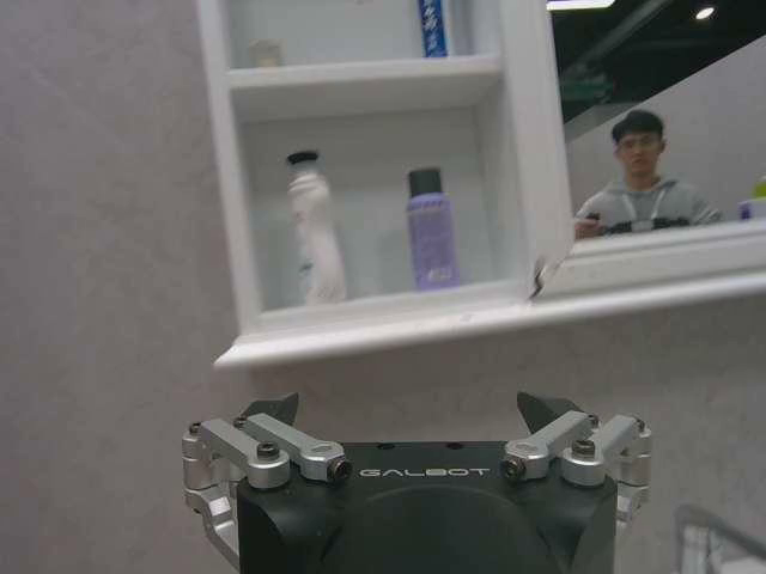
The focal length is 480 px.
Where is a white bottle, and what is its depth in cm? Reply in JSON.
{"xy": [314, 229], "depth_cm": 45.5}
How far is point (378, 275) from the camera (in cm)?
55.1
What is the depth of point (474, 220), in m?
0.560
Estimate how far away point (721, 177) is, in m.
0.569
